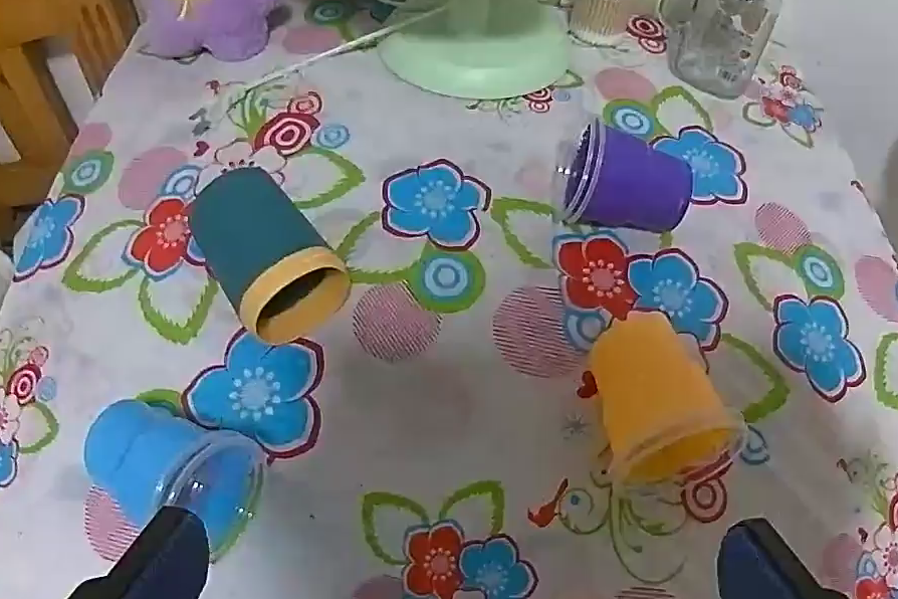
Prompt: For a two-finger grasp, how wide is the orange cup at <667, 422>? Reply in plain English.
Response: The orange cup at <667, 422> is roughly 6.0cm across.

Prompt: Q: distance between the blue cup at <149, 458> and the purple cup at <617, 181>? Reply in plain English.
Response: The purple cup at <617, 181> lies at a distance from the blue cup at <149, 458> of about 31.2cm.

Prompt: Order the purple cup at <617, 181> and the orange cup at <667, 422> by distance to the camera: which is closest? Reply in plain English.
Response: Weighing the purple cup at <617, 181> against the orange cup at <667, 422> for camera distance, the nearer is the orange cup.

